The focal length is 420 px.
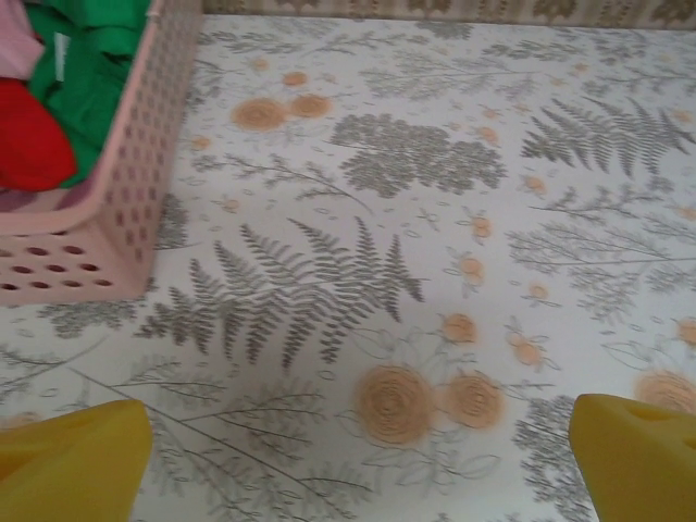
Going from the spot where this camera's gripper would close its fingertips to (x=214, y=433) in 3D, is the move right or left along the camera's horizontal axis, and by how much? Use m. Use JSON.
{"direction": "left", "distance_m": 0.066}

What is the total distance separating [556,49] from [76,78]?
1.364ft

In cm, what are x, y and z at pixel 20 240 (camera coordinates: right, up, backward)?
(-13.7, 0.9, -17.3)

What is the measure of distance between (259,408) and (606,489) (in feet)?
0.51

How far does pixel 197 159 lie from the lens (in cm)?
29.7

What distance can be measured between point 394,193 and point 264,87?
15.1 centimetres

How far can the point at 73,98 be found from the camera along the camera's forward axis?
0.26 meters

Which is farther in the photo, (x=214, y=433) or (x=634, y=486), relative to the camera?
(x=214, y=433)

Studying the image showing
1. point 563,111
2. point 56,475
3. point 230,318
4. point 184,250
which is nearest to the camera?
point 56,475

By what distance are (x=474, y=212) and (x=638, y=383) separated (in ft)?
0.44

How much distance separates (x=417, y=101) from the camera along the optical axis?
13.81 inches

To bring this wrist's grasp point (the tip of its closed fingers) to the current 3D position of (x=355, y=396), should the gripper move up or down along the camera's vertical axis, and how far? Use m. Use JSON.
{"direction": "down", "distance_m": 0.033}

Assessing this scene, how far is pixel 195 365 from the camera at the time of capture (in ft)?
0.70

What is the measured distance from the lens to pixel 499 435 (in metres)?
0.20

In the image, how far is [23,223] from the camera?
0.16m

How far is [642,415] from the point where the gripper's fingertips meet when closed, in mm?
55

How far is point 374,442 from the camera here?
0.653 feet

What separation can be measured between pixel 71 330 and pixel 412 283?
18.7 centimetres

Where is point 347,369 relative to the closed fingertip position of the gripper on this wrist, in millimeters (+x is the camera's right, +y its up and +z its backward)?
(-4, -21, -125)

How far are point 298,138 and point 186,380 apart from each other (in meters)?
0.19

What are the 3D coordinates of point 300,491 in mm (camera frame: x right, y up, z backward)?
(-23, -101, -185)

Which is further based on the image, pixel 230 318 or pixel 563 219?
pixel 563 219

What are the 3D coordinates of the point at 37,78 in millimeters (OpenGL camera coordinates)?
(-199, 116, -265)

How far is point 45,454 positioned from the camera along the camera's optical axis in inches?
2.72

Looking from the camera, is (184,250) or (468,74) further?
(468,74)

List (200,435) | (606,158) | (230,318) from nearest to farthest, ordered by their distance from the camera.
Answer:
1. (200,435)
2. (230,318)
3. (606,158)

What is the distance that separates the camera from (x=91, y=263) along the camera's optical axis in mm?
194
